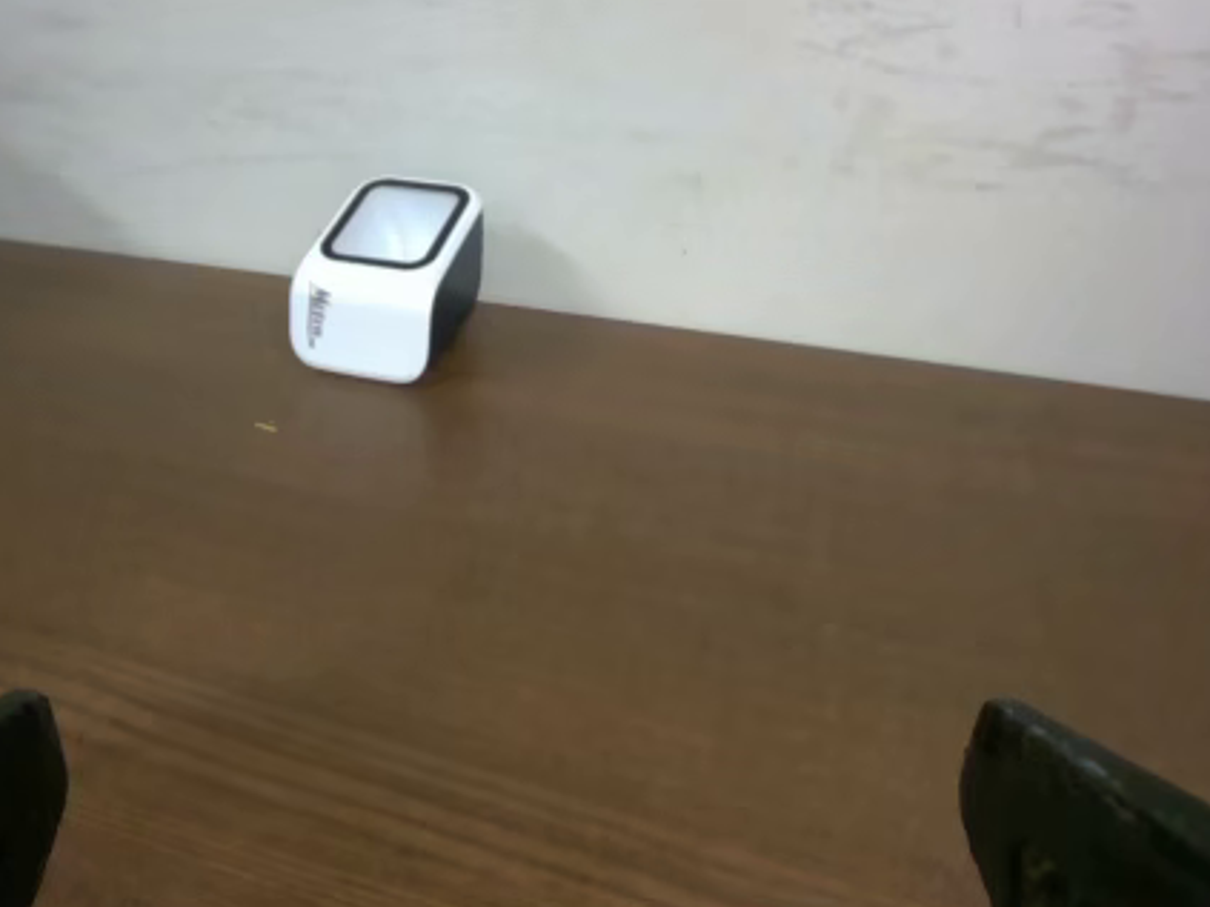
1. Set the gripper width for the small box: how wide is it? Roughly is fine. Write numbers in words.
Eleven centimetres.
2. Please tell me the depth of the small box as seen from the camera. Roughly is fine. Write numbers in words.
Fifty-three centimetres.
